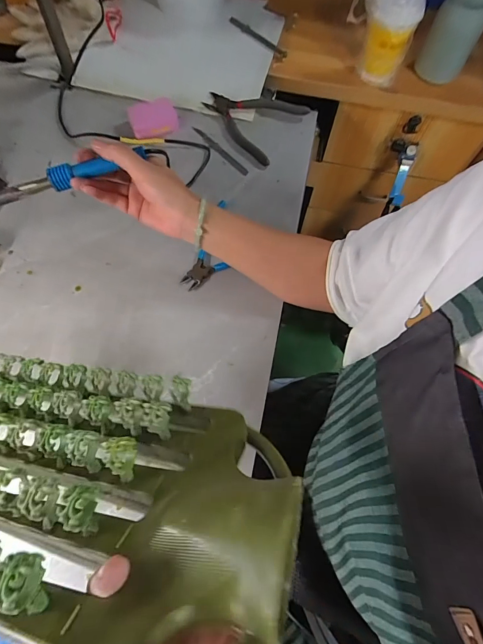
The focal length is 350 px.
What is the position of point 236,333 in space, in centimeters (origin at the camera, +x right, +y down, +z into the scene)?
(-0.7, 1.5, 45.5)

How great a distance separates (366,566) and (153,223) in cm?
42.3

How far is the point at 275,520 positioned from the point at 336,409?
0.22m

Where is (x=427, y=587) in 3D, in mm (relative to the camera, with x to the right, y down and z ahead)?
(121, 173, 224)

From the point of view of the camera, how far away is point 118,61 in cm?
68.2

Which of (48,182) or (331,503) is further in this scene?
(48,182)

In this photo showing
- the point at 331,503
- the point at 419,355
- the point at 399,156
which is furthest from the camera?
the point at 399,156

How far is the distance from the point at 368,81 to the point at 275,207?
1.073ft

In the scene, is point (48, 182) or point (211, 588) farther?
point (48, 182)

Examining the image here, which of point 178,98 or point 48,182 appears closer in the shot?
point 48,182

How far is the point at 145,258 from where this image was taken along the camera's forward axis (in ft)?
1.62

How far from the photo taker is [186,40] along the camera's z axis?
27.18 inches

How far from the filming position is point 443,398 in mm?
227

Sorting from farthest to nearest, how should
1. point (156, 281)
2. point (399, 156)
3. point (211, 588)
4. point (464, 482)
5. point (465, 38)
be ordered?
point (399, 156), point (465, 38), point (156, 281), point (464, 482), point (211, 588)

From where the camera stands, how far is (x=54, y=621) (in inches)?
5.97

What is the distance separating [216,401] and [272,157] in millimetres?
401

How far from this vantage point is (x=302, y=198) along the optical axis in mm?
532

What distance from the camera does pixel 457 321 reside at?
23.5 centimetres

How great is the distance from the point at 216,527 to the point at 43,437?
0.429 feet

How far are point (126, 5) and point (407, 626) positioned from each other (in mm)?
1060

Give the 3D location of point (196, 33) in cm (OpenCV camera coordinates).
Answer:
(-8.7, -56.4, 68.5)

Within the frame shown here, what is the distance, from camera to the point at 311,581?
1.262 ft

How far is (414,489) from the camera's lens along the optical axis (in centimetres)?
23.9
